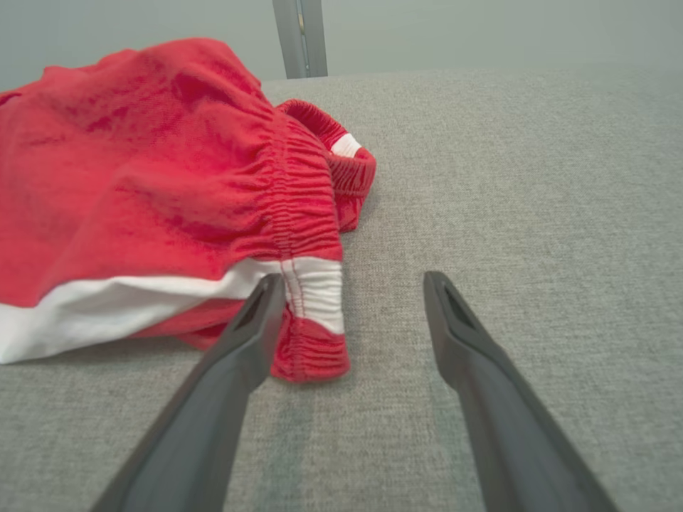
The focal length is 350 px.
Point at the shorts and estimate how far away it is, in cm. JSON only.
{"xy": [120, 185], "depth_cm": 11.0}
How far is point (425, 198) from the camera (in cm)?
18.2
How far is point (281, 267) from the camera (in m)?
0.103
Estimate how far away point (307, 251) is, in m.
0.102
